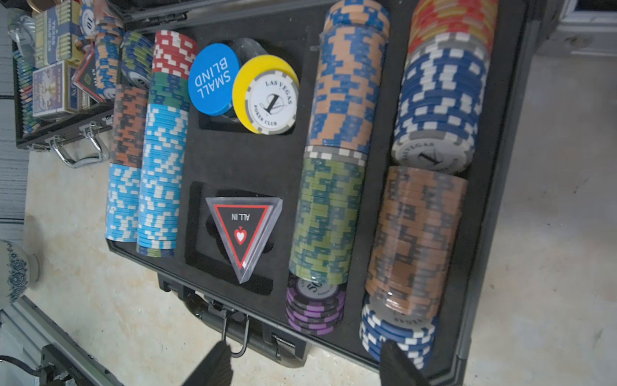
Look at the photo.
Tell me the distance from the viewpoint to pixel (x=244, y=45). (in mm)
184
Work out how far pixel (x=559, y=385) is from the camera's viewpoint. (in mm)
145
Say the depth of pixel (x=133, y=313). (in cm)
32.4
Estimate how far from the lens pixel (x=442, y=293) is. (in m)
0.129
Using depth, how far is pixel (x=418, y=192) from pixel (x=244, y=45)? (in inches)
6.2
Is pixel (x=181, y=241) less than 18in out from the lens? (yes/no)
Yes.
